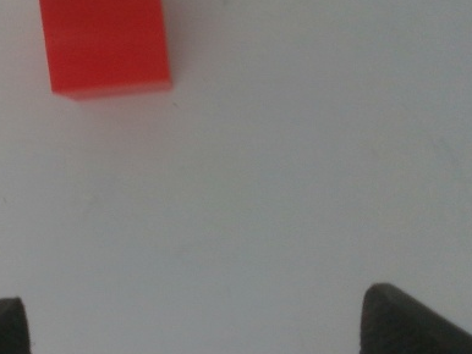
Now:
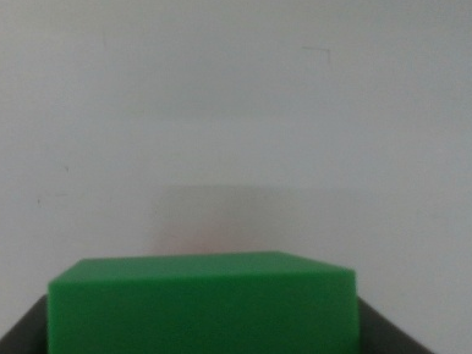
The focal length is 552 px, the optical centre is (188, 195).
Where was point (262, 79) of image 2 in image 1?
out of view
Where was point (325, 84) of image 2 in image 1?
out of view
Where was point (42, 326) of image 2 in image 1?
on the gripper
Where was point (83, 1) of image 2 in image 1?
out of view
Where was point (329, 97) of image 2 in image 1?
out of view
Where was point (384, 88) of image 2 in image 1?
out of view
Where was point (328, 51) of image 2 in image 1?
out of view
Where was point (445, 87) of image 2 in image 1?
out of view
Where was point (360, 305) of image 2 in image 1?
on the gripper
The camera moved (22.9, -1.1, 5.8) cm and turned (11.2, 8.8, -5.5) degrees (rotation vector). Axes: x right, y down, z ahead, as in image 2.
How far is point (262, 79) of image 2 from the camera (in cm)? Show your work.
In image 1: out of view, so can't triangulate
Depth ≈ 27.5 cm
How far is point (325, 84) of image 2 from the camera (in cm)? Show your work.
In image 1: out of view, so can't triangulate
Depth ≈ 27.9 cm
